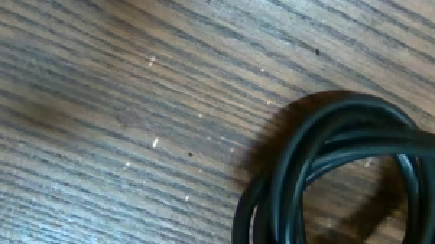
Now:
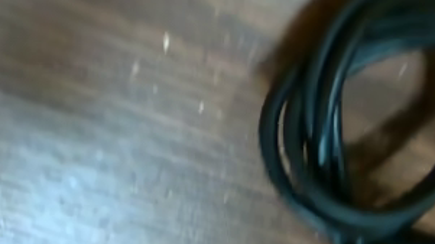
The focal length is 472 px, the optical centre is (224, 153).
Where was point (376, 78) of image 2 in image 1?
[341, 174]
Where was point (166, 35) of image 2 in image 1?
[155, 134]
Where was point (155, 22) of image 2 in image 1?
[145, 123]
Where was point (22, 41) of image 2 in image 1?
[28, 141]
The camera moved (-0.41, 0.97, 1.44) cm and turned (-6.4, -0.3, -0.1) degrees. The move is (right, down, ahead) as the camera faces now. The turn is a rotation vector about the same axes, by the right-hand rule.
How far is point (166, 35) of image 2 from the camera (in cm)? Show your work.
Match in image 1: (155, 134)
Lens distortion: small
Without the rotation = (155, 134) rotated by (6.4, 0.3, 0.1) degrees = (157, 81)
Disparity in y = 81 - 35 = 46 px
Pixels from centre = 81 - 153 = -72 px
Depth = (focal length * move down - pixels from centre * move ahead) / disparity = (472 * 0.97 - (-72) * 1.44) / 46 = (457.84 - (-103.68)) / 46 = 561.52 / 46 = 12.2 cm
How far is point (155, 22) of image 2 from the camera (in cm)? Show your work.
Match in image 1: (145, 123)
Lens distortion: small
Without the rotation = (145, 123) rotated by (6.4, 0.3, 0.1) degrees = (147, 69)
Disparity in y = 69 - 22 = 47 px
Pixels from centre = 69 - 153 = -84 px
Depth = (focal length * move down - pixels from centre * move ahead) / disparity = (472 * 0.97 - (-84) * 1.44) / 47 = (457.84 - (-120.96)) / 47 = 578.8 / 47 = 12.3 cm
